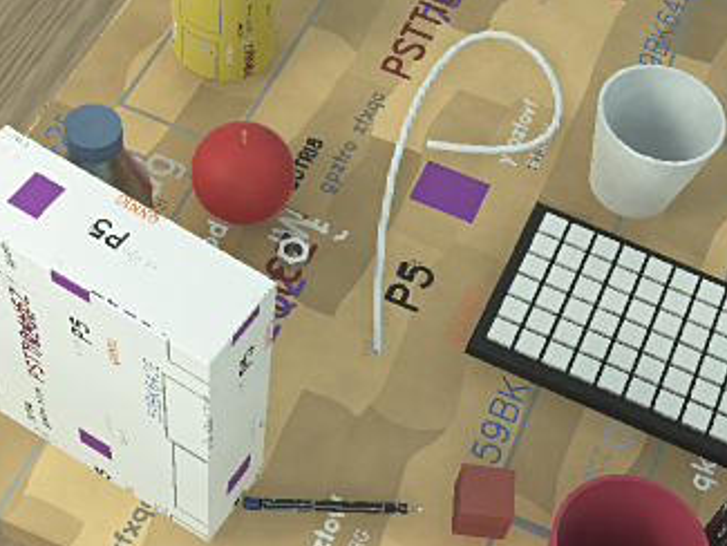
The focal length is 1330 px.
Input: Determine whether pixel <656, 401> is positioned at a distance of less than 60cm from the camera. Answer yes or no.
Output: no
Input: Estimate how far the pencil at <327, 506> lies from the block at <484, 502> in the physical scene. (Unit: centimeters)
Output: ~9.2cm
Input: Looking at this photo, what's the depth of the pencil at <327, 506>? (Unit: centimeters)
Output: ~77.8cm
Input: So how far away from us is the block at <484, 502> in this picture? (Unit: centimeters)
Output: ~76.2cm
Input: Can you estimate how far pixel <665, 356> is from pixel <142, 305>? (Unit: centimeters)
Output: ~38.2cm
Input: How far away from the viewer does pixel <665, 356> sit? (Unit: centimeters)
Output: ~84.8cm
